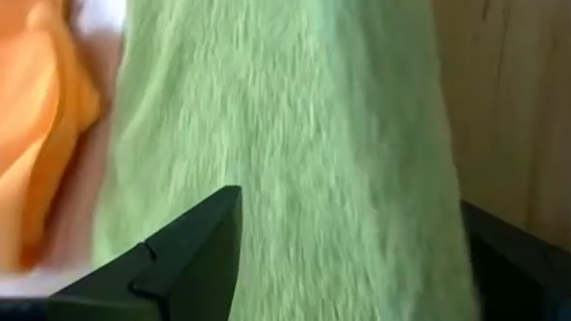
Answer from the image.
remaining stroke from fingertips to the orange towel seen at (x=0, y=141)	142 mm.
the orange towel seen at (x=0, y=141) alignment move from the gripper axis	Left: 180 mm, then down: 38 mm.
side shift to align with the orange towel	Left: 180 mm.
